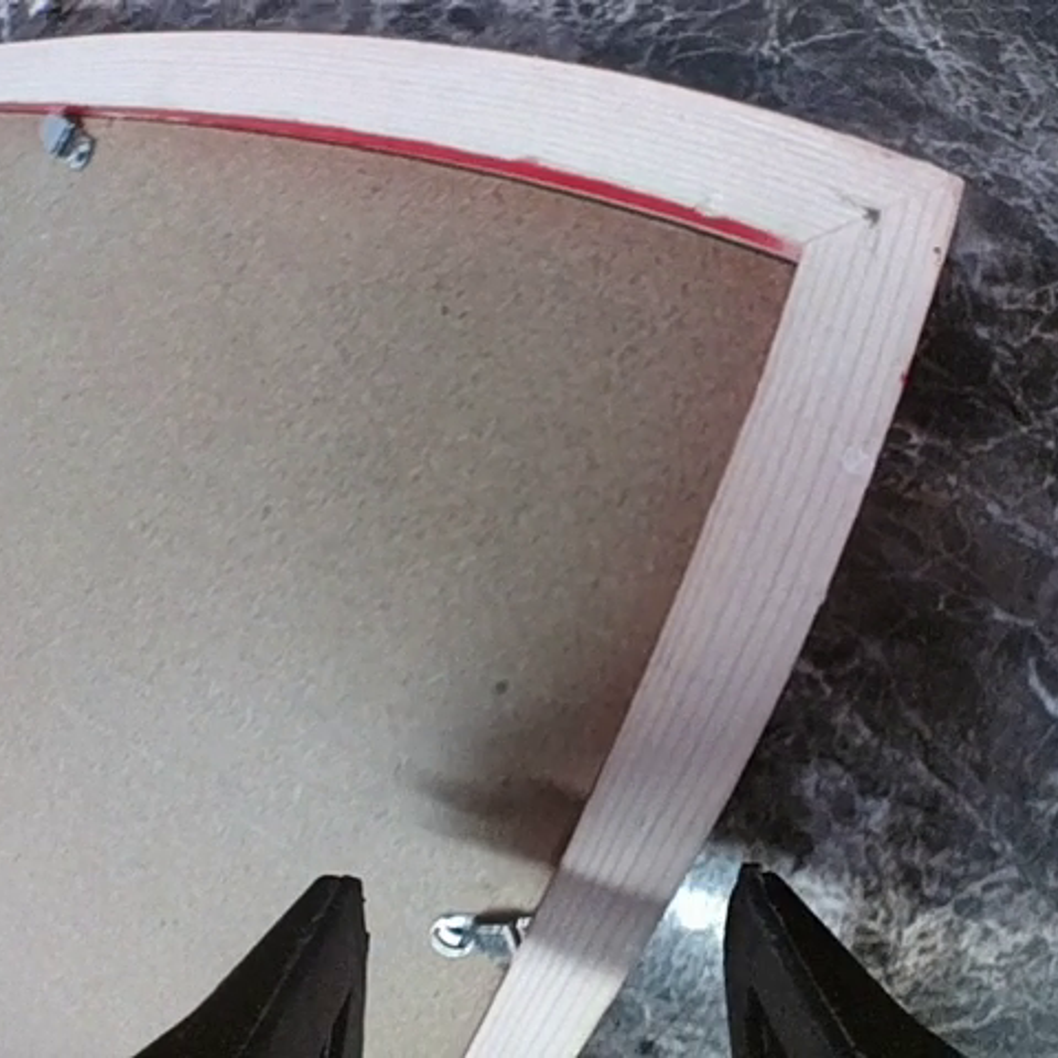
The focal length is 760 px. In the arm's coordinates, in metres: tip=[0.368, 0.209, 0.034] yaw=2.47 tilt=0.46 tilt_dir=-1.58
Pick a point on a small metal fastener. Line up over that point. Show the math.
Small metal fastener: pixel (67, 142)
Going straight down, the gripper lands at: (555, 900)
Gap right in the image ~ -0.109 m
Gap up in the image ~ 0.133 m
Image right, in the arm's axes = (cos(yaw), sin(yaw)) = (cos(2.47), sin(2.47)) = (-0.783, 0.622)
Image up, in the arm's axes = (-sin(yaw), cos(yaw)) = (-0.622, -0.783)
Move = gap right * image right + gap up * image up = -0.109 * (-0.783, 0.622) + 0.133 * (-0.622, -0.783) = (0.003, -0.172) m
New position = tip + move = (0.368, 0.209) + (0.003, -0.172) = (0.371, 0.037) m
Length of the move = sqrt(0.003**2 + (-0.172)**2) = 0.172 m
Lined up already (within 0.02 m)? 0.172 >= 0.02, so no
